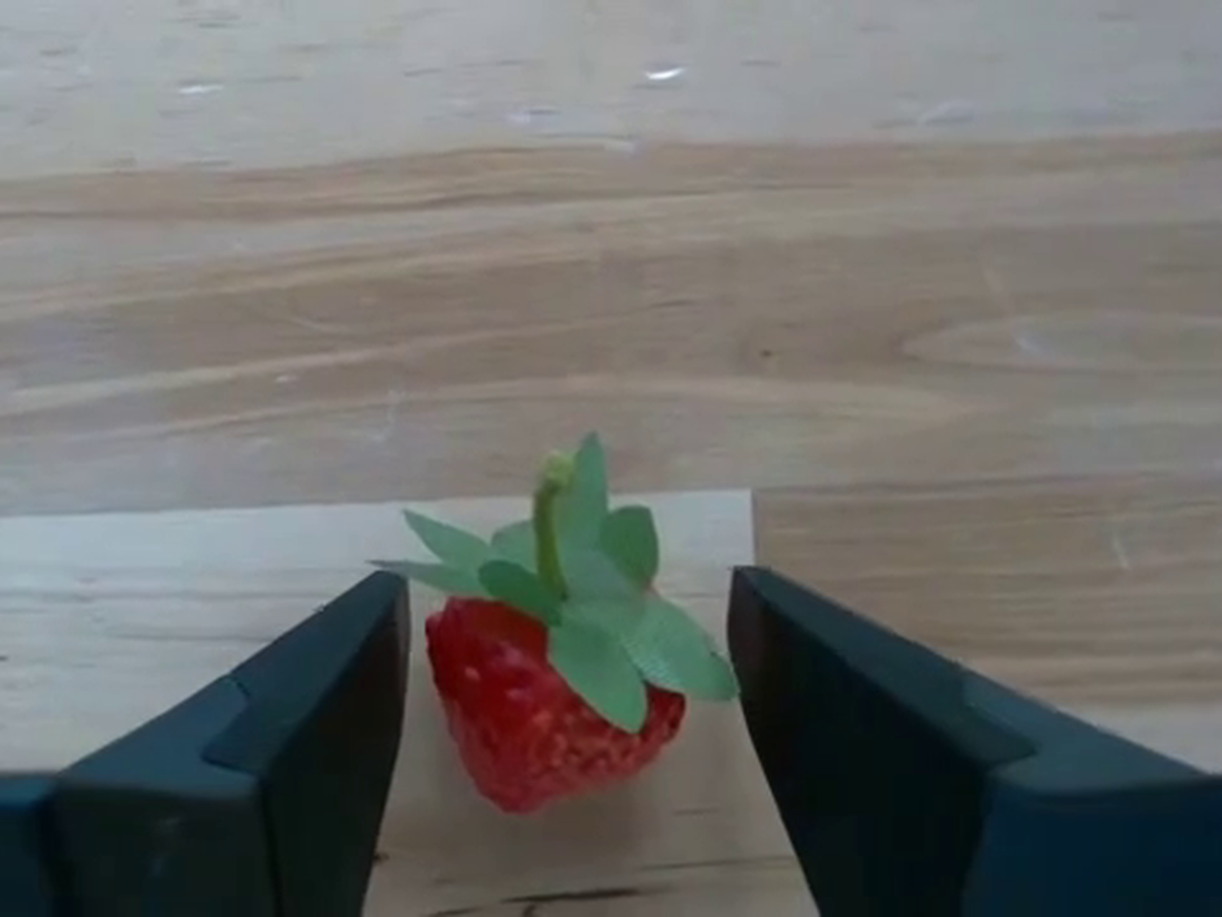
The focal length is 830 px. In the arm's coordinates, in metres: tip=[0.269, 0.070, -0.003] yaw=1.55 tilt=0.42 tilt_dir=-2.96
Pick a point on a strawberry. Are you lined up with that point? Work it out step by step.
Strawberry: pixel (538, 701)
Going straight down, the gripper lands at: (582, 605)
Error right in the image ≈ -0.005 m
Error up in the image ≈ -0.009 m
Image right, in the arm's axes = (cos(yaw), sin(yaw)) = (cos(1.55), sin(1.55)) = (0.021, 1.000)
Image up, in the arm's axes = (-sin(yaw), cos(yaw)) = (-1.000, 0.021)
Move = error right × image right + error up × image up = -0.005 × (0.021, 1.000) + (-0.009) × (-1.000, 0.021) = (0.009, -0.005) m
Target = tip + move = (0.269, 0.070) + (0.009, -0.005) = (0.278, 0.065) m
Length of the move = √(0.009² + (-0.005)²) = 0.010 m
Lined up (within 0.02 m)? 0.010 < 0.02, so yes
